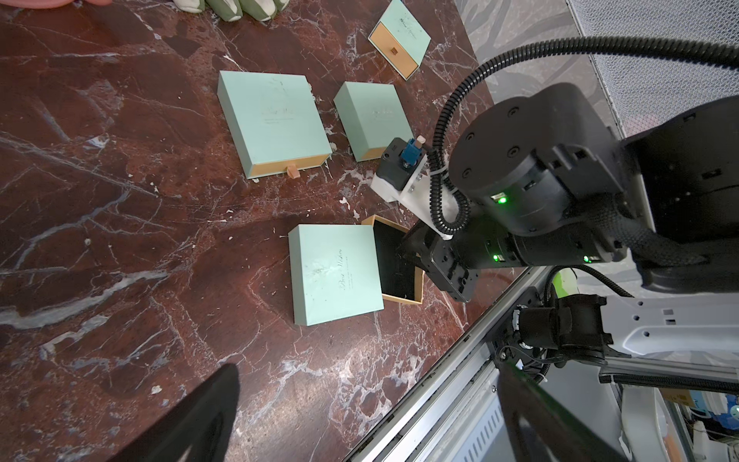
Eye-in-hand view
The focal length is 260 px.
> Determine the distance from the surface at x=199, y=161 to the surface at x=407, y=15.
It comes to 42.4 cm.
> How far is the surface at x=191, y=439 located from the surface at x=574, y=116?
It comes to 18.7 cm.
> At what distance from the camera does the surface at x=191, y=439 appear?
Its depth is about 7.1 cm.
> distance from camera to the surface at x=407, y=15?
That's 45.5 cm.
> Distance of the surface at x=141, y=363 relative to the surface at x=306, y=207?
About 19.2 cm, straight-line.
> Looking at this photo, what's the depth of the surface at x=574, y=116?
Around 12.2 cm.
